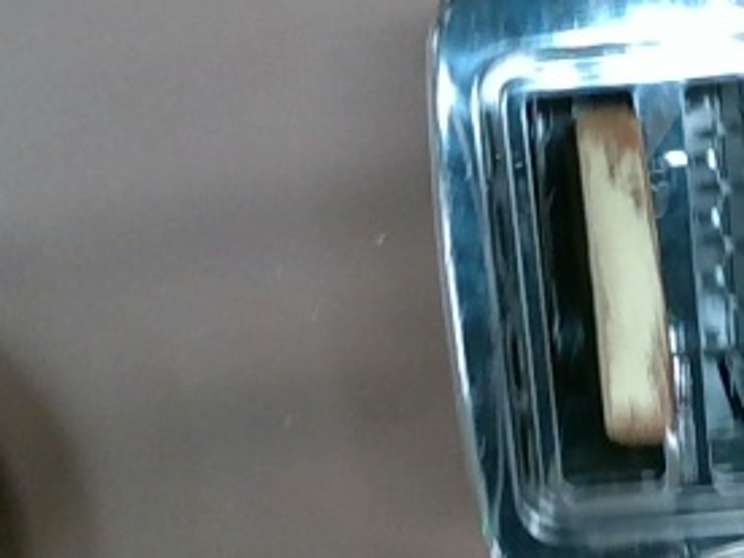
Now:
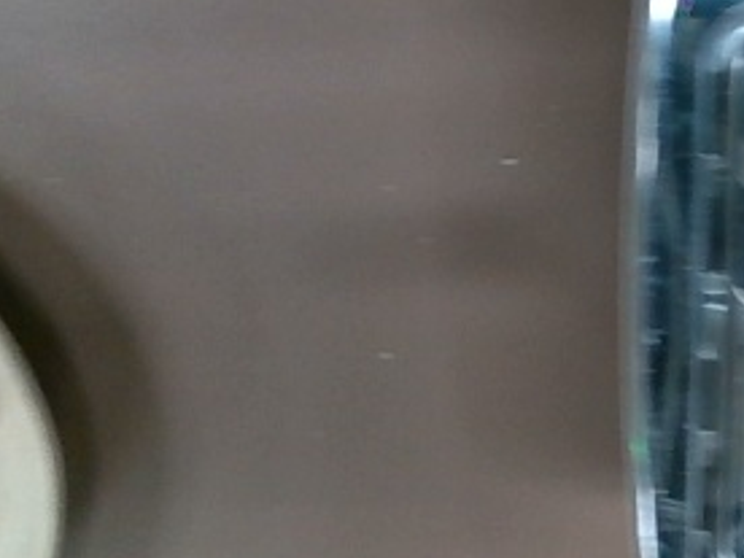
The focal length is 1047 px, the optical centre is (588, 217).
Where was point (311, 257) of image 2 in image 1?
[217, 339]
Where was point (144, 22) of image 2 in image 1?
[62, 150]
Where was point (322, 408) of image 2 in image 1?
[235, 476]
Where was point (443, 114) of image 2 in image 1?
[321, 203]
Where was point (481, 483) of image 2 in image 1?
[382, 530]
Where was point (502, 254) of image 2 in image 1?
[382, 319]
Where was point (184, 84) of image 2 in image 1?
[99, 200]
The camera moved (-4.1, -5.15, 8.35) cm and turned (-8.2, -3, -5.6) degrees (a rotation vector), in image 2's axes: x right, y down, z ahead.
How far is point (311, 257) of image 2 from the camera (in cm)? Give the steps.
Match in image 1: (217, 339)
Lens distortion: small
Corrected for the turn = (217, 339) rotated by (8.2, 3, 5.6) degrees = (276, 155)
Shift in y = 155 − 257 = -102 px
Pixels from centre = 155 − 217 = -62 px
Depth = (focal length × move down − pixels from centre × move ahead) / shift = (1047 × (-5.15) − (-62) × 8.35) / (-102) = (-5392.05 − (-517.7)) / (-102) = -4874.35 / (-102) = 47.8 cm
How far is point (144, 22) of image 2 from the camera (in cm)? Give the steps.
Match in image 1: (62, 150)
Lens distortion: small
Corrected for the turn = (62, 150) rotated by (8.2, 3, 5.6) degrees = (134, -48)
Shift in y = -48 − 22 = -70 px
Pixels from centre = -48 − 217 = -265 px
Depth = (focal length × move down − pixels from centre × move ahead) / shift = (1047 × (-5.15) − (-265) × 8.35) / (-70) = (-5392.05 − (-2212.75)) / (-70) = -3179.3 / (-70) = 45.4 cm
